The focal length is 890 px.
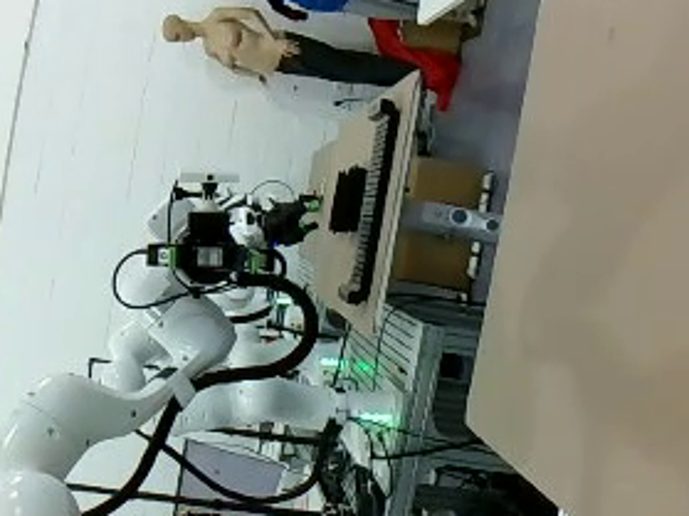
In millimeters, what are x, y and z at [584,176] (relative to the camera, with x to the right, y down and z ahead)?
(261, -92, 949)

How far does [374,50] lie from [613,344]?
14.621 ft

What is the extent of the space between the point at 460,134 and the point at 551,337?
4057 millimetres

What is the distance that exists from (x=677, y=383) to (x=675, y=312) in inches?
2.50

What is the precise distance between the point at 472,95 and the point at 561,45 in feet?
12.534

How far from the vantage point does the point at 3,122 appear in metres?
4.930

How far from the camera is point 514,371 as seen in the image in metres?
1.049

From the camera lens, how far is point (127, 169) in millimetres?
5057

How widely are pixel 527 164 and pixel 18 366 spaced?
4557 mm

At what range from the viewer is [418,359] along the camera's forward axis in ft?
7.095

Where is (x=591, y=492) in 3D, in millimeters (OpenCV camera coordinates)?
(234, 215, 795)

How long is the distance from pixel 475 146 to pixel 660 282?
3.971m

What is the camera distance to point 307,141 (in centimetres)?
520.8

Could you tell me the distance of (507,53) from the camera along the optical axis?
14.334ft

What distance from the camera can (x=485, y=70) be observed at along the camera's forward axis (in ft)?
15.280

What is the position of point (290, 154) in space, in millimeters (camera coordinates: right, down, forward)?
(-314, -611, 5199)

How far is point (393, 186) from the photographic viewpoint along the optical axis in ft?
6.679

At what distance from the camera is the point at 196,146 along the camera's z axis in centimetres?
510.5
